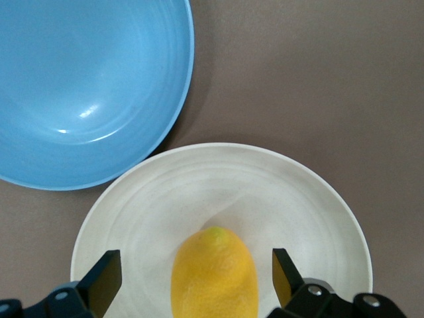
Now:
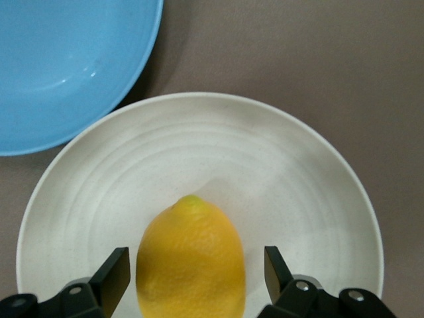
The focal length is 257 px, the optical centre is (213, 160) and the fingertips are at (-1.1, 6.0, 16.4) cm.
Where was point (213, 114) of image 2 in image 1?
[232, 155]
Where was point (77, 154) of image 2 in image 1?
[119, 188]
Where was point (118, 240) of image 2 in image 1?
[149, 256]
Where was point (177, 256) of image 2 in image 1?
[205, 278]
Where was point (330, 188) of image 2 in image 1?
[330, 216]
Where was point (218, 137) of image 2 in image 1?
[236, 172]
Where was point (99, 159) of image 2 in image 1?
[135, 190]
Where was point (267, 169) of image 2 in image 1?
[276, 199]
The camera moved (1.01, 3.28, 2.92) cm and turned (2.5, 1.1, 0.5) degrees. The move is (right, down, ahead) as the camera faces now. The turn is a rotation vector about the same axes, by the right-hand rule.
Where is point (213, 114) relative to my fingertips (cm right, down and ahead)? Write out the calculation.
Same point in image 1: (232, 155)
Lens distortion: small
Corrected for the turn = (232, 155) rotated by (-2.5, -1.1, -0.5) degrees = (227, 166)
Parallax in y = 166 - 114 = 52 px
Pixels from centre = 166 - 160 = 6 px
Depth = (focal length · move down - pixels from centre · move ahead) / parallax = (257 · 3.28 - 6 · 2.92) / 52 = (842.96 - 17.52) / 52 = 825.44 / 52 = 15.9 cm
Right of the camera = (x - centre x) · depth / focal length = (213 - 213) · 15.9 / 257 = 0.0 cm
Down from the camera = (y - centre y) · depth / focal length = (114 - 160) · 15.9 / 257 = -2.8 cm
From the fingertips = (right, down, depth) - fingertips = (0.0, -2.8, 15.9) - (-1.1, 6.0, 16.4) = (1.1, -8.8, -0.5) cm
Between the fingers? no
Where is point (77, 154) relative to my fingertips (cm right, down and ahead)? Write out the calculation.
Same point in image 1: (119, 188)
Lens distortion: small
Corrected for the turn = (119, 188) rotated by (-2.5, -1.1, -0.5) degrees = (113, 201)
Parallax in y = 201 - 154 = 47 px
Pixels from centre = 201 - 160 = 41 px
Depth = (focal length · move down - pixels from centre · move ahead) / parallax = (257 · 3.28 - 41 · 2.92) / 47 = (842.96 - 119.72) / 47 = 723.24 / 47 = 15.4 cm
Right of the camera = (x - centre x) · depth / focal length = (77 - 213) · 15.4 / 257 = -8.1 cm
Down from the camera = (y - centre y) · depth / focal length = (154 - 160) · 15.4 / 257 = -0.4 cm
From the fingertips = (right, down, depth) - fingertips = (-8.1, -0.4, 15.4) - (-1.1, 6.0, 16.4) = (-7.0, -6.4, -1.0) cm
Between the fingers? no
